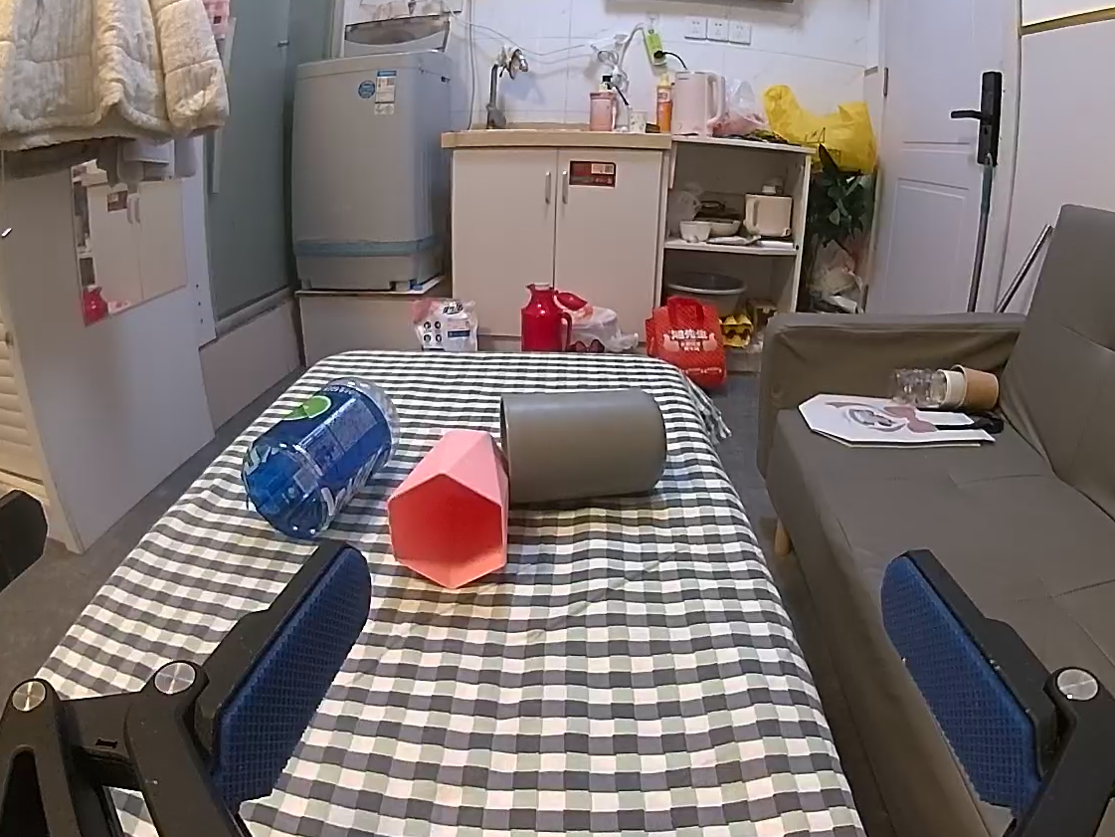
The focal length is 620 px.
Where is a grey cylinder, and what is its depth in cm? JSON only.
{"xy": [572, 446], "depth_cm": 37.0}
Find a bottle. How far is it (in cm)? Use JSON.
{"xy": [329, 446], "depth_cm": 33.4}
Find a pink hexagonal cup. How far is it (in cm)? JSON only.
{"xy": [451, 504], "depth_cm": 29.8}
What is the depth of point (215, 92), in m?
0.92
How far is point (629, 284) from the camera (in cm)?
200.7
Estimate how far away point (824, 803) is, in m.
0.19
